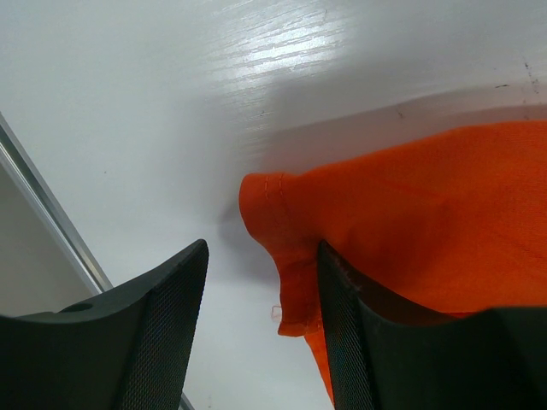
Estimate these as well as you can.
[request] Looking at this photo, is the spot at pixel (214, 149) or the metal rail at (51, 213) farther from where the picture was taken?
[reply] The metal rail at (51, 213)
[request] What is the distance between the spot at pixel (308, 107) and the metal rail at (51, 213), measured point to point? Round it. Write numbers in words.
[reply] Sixteen centimetres
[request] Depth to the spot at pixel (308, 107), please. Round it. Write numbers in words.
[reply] Thirteen centimetres
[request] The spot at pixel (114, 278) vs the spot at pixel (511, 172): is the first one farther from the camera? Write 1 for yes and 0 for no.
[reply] 1
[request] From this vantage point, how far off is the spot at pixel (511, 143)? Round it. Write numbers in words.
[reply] Eleven centimetres
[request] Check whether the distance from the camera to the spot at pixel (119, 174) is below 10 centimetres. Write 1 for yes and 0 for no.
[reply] 0
